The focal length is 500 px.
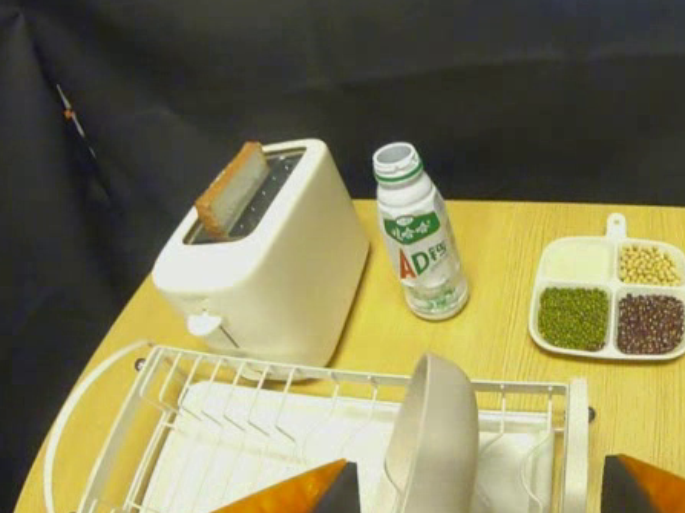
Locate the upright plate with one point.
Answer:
[422, 495]

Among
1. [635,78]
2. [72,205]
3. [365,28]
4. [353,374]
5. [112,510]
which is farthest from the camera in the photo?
[72,205]

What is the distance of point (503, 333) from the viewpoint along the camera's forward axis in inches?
18.05

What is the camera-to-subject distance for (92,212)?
3.051ft

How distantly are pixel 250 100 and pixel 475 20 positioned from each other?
1.098 feet

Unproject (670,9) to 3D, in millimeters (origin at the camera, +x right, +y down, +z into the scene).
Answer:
(336, -328, 407)

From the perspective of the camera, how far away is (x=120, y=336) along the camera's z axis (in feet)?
2.137

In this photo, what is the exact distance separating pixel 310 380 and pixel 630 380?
299 mm

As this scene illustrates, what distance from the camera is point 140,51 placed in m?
0.666

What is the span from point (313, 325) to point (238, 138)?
1.366 ft

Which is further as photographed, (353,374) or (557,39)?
(557,39)

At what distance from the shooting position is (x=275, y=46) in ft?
2.003

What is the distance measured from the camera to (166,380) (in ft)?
1.747

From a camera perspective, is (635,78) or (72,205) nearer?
(635,78)

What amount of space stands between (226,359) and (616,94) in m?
0.546

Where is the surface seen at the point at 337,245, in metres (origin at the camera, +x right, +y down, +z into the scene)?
(-0.005, -0.013, 0.515)

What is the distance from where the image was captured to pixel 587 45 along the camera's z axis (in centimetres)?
48.0

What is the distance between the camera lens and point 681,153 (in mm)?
526
